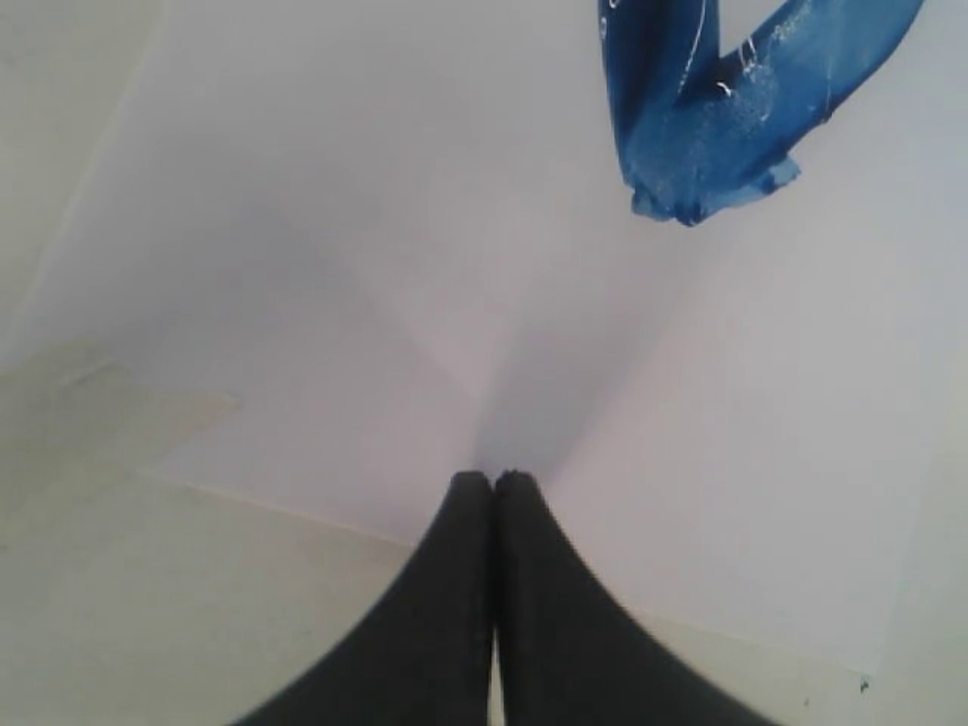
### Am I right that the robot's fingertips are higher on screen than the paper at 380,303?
No.

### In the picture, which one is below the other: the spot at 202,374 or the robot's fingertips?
In the picture, the robot's fingertips are below the spot at 202,374.

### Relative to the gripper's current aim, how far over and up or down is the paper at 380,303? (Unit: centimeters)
1.8 cm to the left and 3.4 cm up to line up with the paper at 380,303.

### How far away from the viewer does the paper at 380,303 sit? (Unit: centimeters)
That's 12.0 cm.

